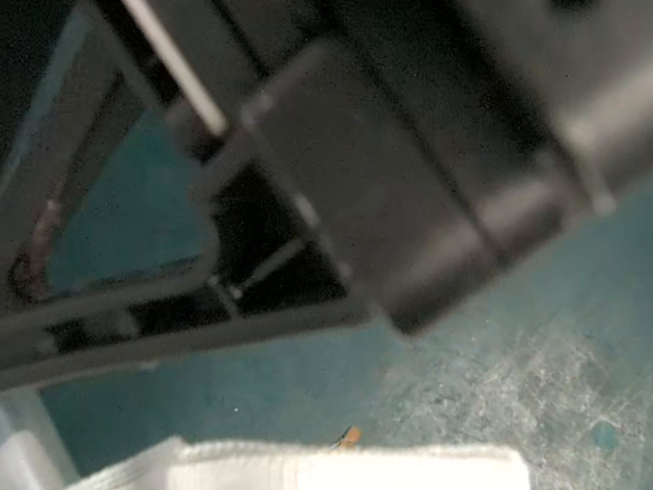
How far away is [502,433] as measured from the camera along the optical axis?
0.249 meters

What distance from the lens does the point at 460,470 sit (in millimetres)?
88

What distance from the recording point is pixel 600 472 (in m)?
0.250

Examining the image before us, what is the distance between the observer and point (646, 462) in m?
0.253

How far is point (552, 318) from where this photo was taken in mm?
259

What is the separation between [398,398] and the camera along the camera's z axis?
248 mm
